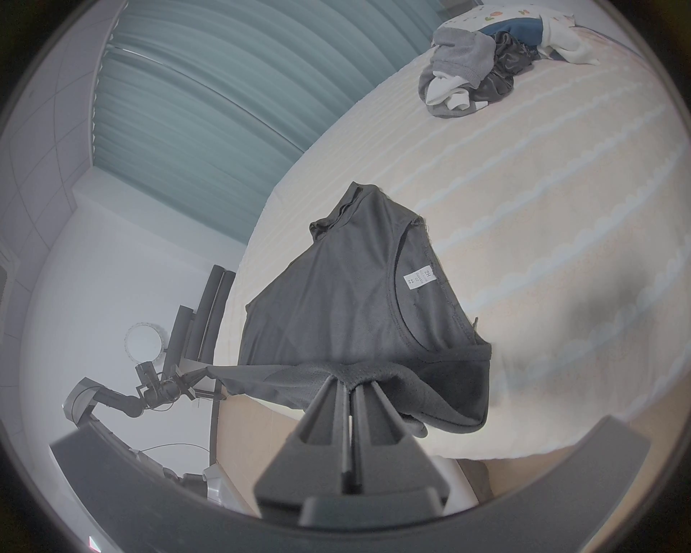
Q1. In this picture, how far from the camera is point (200, 268)? Answer in mm.
A1. Approx. 1996 millimetres

Q2. At what distance from the camera does point (312, 131) appear? Answer in mm.
A2. Approx. 1269 millimetres

Q3. From where this photo was taken, how far away is point (327, 348)? Answer in mm.
A3. Approx. 260 millimetres

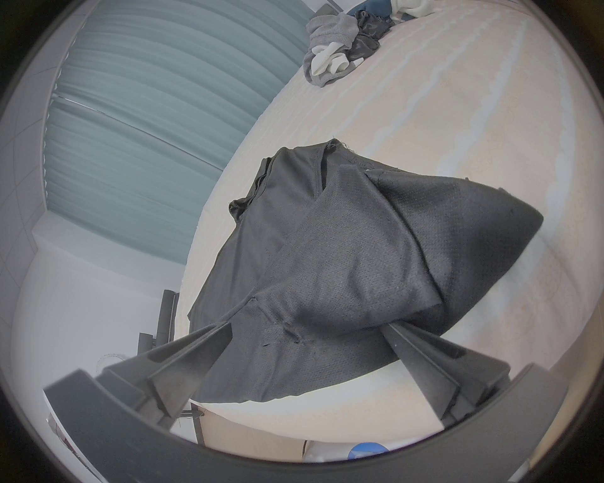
Q4. In this picture, how far from the camera is point (363, 368)? Answer in mm.
A4. Approx. 80 millimetres

Q5. At what distance from the camera does point (386, 308) appear? Answer in mm.
A5. Approx. 77 millimetres

Q6. From where this photo was taken, how far away is point (197, 174)? Answer in mm.
A6. Approx. 1378 millimetres

